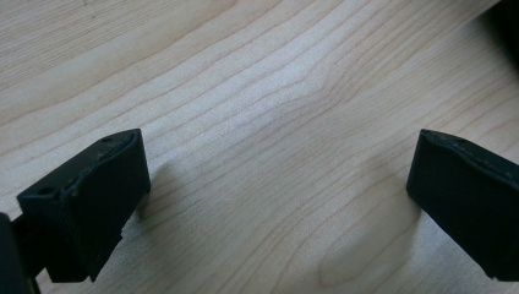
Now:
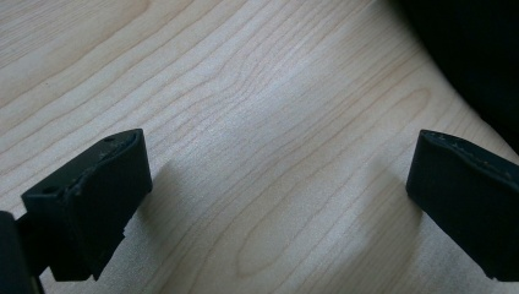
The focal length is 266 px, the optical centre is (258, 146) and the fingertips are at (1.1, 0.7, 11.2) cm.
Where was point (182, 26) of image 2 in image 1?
[271, 24]
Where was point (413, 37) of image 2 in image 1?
[509, 63]
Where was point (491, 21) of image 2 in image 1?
out of view
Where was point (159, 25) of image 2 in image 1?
[248, 20]
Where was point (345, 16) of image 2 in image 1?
[437, 33]
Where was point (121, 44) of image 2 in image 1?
[209, 36]
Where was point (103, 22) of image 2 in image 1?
[192, 12]
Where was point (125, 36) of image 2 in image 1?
[212, 28]
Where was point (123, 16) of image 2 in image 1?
[211, 8]
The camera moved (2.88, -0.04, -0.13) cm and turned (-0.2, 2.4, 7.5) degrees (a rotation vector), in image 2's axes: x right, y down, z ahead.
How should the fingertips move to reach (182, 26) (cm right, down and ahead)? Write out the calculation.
In image 1: (271, 24)
Lens distortion: small
Without the rotation = (271, 24) rotated by (0.2, -2.4, -7.5) degrees = (244, 23)
Disparity in x = 244 - 182 = 62 px
Pixels from centre = 244 - 258 = -14 px
Depth = (focal length * move right - pixels from centre * move ahead) / disparity = (266 * 2.88 - (-14) * (-0.13)) / 62 = (766.08 - 1.82) / 62 = 764.26 / 62 = 12.3 cm
Right of the camera = (x - centre x) * depth / focal length = (182 - 258) * 12.3 / 266 = -3.5 cm
Down from the camera = (y - centre y) * depth / focal length = (26 - 146) * 12.3 / 266 = -5.5 cm
Offset = (right, down, depth) - fingertips = (-3.5, -5.5, 12.3) - (1.1, 0.7, 11.2) = (-4.6, -6.2, 1.1) cm
Is that point where the fingertips would close? no
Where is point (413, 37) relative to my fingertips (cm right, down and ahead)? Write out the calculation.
In image 1: (509, 63)
Lens distortion: small
Without the rotation = (509, 63) rotated by (0.2, -2.4, -7.5) degrees = (477, 35)
Disparity in x = 477 - 413 = 64 px
Pixels from centre = 477 - 258 = 219 px
Depth = (focal length * move right - pixels from centre * move ahead) / disparity = (266 * 2.88 - 219 * (-0.13)) / 64 = (766.08 - (-28.47)) / 64 = 794.55 / 64 = 12.4 cm
Right of the camera = (x - centre x) * depth / focal length = (413 - 258) * 12.4 / 266 = 7.2 cm
Down from the camera = (y - centre y) * depth / focal length = (37 - 146) * 12.4 / 266 = -5.1 cm
Offset = (right, down, depth) - fingertips = (7.2, -5.1, 12.4) - (1.1, 0.7, 11.2) = (6.1, -5.8, 1.2) cm
Is that point where the fingertips would close? no
